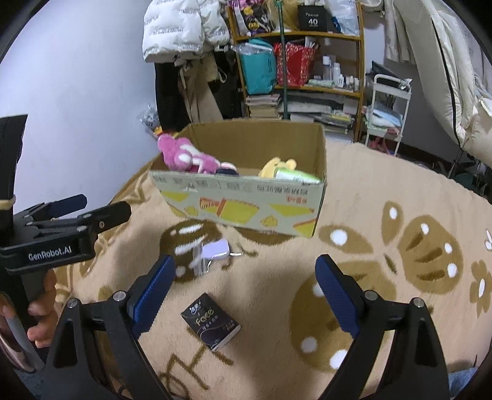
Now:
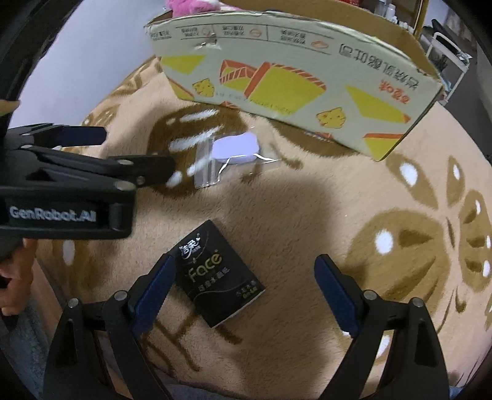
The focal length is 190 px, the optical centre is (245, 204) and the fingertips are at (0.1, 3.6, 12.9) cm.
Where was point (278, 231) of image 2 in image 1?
[246, 295]
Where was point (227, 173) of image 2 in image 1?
[212, 265]
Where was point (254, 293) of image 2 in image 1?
[233, 327]
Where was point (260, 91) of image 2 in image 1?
[225, 212]
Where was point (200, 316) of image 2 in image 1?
[206, 350]
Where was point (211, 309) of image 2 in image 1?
[210, 339]
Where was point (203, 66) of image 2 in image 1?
[189, 199]
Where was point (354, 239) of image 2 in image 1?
[297, 292]
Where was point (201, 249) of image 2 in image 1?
[202, 308]
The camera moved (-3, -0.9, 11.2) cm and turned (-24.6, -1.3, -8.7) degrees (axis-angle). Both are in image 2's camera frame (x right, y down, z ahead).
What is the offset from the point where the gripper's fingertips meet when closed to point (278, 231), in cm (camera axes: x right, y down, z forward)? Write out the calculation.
In image 1: (246, 295)
Lens distortion: small
Without the rotation = (246, 295) rotated by (24.6, 1.3, 8.7) degrees = (243, 207)
Disparity in x = 243 - 278 = -35 px
Pixels from centre = 243 - 245 = -2 px
Depth = (focal length * move right - pixels from centre * move ahead) / disparity = (190 * (-3) - (-2) * 11.2) / (-35) = (-570 - (-22.4)) / (-35) = -547.6 / (-35) = 15.6 cm
Right of the camera = (x - centre x) * depth / focal length = (278 - 245) * 15.6 / 190 = 2.7 cm
Down from the camera = (y - centre y) * depth / focal length = (231 - 204) * 15.6 / 190 = 2.2 cm
Offset = (right, down, depth) - fingertips = (2.7, 2.2, 15.6) - (0.1, 3.6, 12.9) = (2.6, -1.4, 2.7) cm
Between the fingers? no
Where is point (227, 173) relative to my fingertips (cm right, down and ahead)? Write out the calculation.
In image 1: (212, 265)
Lens distortion: too large to triangulate
Estimated depth ≈ 16.8 cm
Right of the camera = (x - centre x) * depth / focal length = (227 - 245) * 16.8 / 190 = -1.6 cm
Down from the camera = (y - centre y) * depth / focal length = (173 - 204) * 16.8 / 190 = -2.7 cm
Offset = (right, down, depth) - fingertips = (-1.6, -2.7, 16.8) - (0.1, 3.6, 12.9) = (-1.7, -6.3, 3.9) cm
Between the fingers? no
